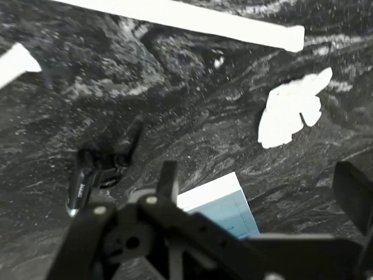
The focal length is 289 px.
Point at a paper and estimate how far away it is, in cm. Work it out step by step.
Position in the image: (291, 108)
Endpoints: (286, 83), (303, 127)
Size in pixels = √((303 - 286)² + (127 - 83)²) = 47 px
Physical size ≈ 5.3 cm
Depth = focal length · physical size / size in pixels = 289 · 5.3 / 47 = 32.6 cm
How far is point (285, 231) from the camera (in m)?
0.625
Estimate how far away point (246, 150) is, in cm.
38.7
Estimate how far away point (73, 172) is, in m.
0.312
